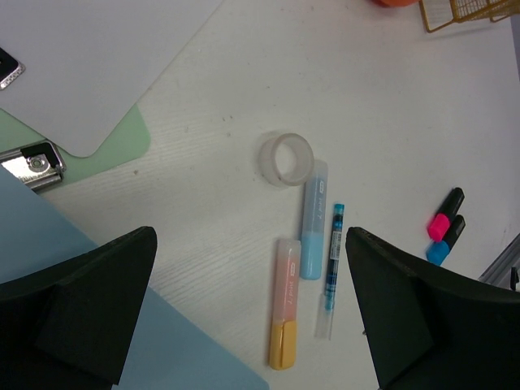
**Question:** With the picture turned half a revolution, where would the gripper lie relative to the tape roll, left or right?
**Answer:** right

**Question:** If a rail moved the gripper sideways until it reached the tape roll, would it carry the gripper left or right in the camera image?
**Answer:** right

